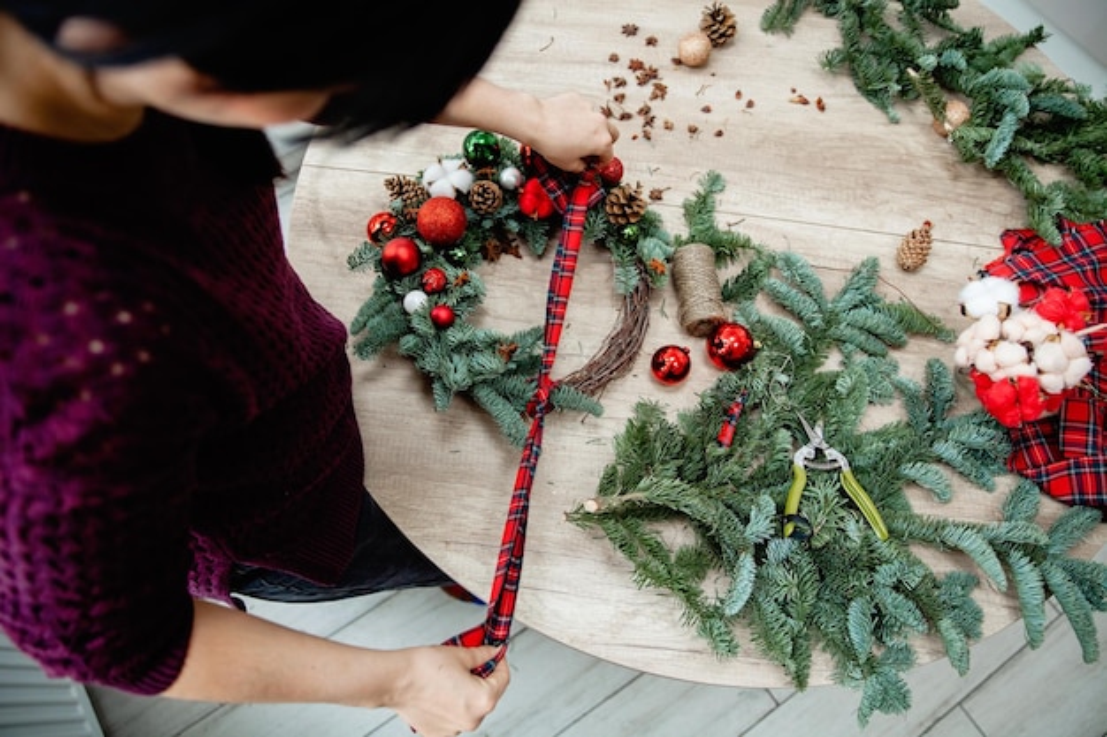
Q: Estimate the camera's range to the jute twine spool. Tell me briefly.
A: Looks like 1.28 m.
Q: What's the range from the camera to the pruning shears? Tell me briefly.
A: Somewhere near 1.25 m.
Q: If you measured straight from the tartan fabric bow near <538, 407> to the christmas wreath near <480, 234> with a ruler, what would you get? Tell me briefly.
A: I get 0.24 m.
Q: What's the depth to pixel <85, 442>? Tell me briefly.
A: Maybe 0.79 m.
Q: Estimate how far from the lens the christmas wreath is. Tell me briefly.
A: 1.30 m, roughly.
